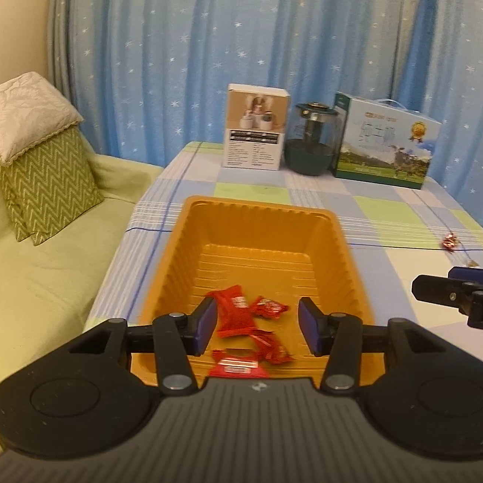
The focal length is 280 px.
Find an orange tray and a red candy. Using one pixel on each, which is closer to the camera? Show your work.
Orange tray: pixel (285, 253), depth ≈ 40.7 cm
Red candy: pixel (262, 307), depth ≈ 30.0 cm
Compare the depths: 30.0 < 40.7
Answer: red candy
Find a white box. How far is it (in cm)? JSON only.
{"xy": [256, 111], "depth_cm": 56.3}
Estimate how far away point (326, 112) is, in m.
0.577
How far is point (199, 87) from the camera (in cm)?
91.0
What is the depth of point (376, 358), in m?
0.201
